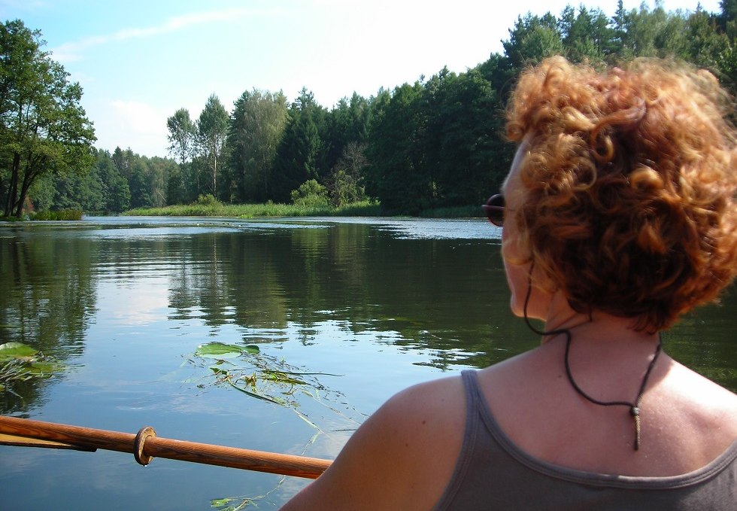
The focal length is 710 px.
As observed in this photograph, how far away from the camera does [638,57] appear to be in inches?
53.5

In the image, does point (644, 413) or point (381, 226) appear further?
point (381, 226)

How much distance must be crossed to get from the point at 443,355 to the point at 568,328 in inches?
199

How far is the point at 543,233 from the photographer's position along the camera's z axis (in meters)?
0.99

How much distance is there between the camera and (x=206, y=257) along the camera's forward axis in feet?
50.9

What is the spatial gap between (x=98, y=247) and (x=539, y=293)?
2006cm

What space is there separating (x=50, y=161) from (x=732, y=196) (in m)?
49.2

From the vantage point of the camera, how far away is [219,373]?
5.54 m

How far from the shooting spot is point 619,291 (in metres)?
0.98

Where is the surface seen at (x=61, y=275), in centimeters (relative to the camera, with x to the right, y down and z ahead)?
(-526, 33, 1217)

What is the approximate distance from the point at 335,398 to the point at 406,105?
57.0 metres

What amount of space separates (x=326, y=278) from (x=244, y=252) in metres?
5.94

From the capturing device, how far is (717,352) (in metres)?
5.99

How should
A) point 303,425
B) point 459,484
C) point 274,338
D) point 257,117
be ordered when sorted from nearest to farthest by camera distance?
point 459,484 → point 303,425 → point 274,338 → point 257,117

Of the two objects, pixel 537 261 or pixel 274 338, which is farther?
pixel 274 338

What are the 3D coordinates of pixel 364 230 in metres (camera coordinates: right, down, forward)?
(-0.16, -0.99, 28.28)

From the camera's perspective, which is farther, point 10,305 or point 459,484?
point 10,305

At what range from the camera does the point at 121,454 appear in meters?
3.99

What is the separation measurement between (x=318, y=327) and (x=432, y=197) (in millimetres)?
52892

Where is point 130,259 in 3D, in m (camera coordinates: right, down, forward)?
(-5.26, 0.08, 15.73)

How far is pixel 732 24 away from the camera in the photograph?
43.0 m

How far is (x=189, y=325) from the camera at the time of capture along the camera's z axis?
7.50m

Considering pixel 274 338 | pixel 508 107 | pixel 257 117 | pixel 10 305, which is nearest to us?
pixel 508 107
